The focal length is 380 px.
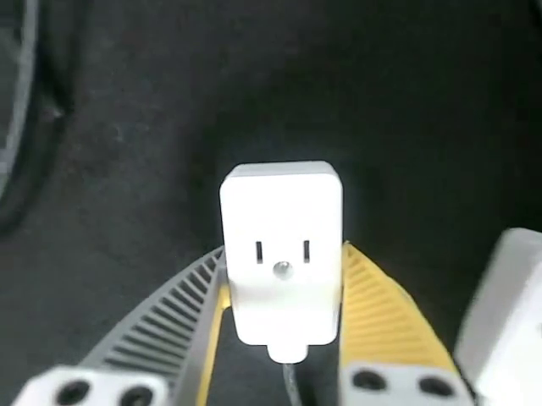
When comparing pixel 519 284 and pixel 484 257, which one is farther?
pixel 484 257

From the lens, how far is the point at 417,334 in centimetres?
8.7

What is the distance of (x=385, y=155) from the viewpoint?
0.13 metres

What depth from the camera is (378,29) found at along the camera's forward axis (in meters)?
0.12

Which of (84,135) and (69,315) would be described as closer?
(84,135)

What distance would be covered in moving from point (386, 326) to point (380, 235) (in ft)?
0.17

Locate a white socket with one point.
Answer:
(281,212)

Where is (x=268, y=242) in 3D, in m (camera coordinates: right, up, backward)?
(0.002, -0.013, -0.111)

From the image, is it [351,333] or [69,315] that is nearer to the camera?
[351,333]

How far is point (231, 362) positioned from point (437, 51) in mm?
134

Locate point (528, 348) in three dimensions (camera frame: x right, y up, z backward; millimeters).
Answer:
(80, -45, -115)

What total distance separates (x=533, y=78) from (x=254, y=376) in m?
0.14

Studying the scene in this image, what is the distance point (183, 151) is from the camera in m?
0.13

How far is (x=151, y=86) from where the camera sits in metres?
0.13

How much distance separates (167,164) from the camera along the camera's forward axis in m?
0.14

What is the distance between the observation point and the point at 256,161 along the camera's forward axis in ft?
0.44

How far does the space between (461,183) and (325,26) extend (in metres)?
0.07

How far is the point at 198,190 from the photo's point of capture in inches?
5.42
